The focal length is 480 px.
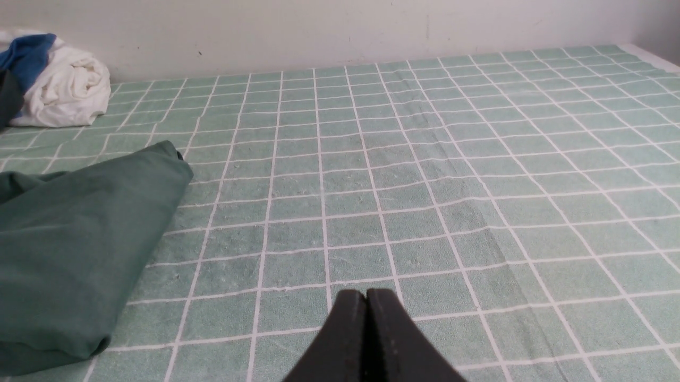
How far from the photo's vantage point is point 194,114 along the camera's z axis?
61.2 centimetres

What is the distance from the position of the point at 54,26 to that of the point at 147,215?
501 millimetres

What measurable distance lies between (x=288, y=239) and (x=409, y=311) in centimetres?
12.1

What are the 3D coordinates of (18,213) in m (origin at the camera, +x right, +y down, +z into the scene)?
(-0.243, 0.010, 0.355)

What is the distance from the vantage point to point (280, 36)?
2.356 ft

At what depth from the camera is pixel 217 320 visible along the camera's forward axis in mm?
318

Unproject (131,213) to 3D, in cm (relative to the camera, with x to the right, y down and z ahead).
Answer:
(-15.7, 1.0, 34.8)

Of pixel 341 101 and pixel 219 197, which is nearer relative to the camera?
pixel 219 197

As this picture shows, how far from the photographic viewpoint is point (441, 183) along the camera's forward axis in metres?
0.445

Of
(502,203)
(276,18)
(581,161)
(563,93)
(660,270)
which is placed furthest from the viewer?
(276,18)

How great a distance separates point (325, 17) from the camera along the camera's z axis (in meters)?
0.706

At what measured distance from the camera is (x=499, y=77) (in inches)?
26.23

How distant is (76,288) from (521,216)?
32.4 centimetres

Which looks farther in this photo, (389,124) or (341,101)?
(341,101)

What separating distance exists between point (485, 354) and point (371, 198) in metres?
0.183

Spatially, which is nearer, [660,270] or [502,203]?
[660,270]

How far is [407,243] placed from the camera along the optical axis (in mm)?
373

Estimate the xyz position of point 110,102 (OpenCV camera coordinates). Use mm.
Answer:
(-326, -132, 659)

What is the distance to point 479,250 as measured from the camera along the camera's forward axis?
363mm

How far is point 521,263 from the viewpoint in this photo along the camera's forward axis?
1.139 feet

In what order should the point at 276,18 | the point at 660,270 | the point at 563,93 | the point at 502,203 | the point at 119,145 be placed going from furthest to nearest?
the point at 276,18, the point at 563,93, the point at 119,145, the point at 502,203, the point at 660,270

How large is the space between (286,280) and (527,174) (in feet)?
0.815

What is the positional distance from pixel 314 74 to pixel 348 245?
1.354 feet
